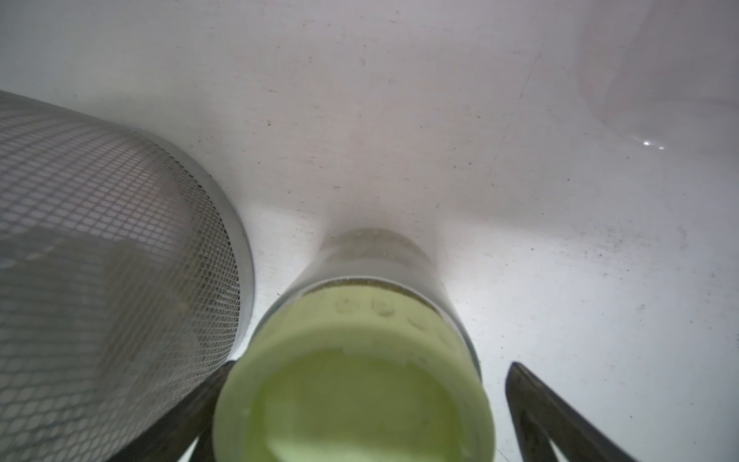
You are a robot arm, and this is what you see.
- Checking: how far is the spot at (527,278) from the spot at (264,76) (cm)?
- About 20.8 cm
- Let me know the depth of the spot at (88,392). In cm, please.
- About 8.3 cm
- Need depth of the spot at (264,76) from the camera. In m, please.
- About 0.159 m
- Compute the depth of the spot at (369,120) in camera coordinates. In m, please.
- About 0.160 m
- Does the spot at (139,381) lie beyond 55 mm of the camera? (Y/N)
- Y
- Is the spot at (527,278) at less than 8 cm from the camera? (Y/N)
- N
